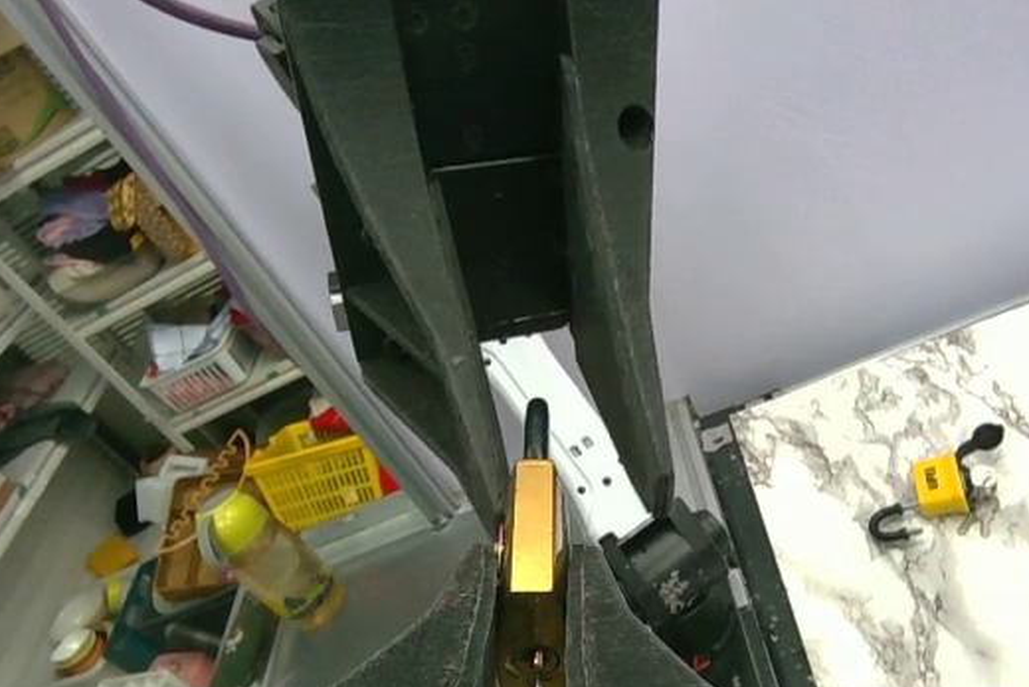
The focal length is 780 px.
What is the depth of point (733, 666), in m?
0.59
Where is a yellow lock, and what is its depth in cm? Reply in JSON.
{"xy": [936, 476], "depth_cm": 60.2}
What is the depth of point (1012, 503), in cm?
58.9
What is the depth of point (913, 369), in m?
0.73
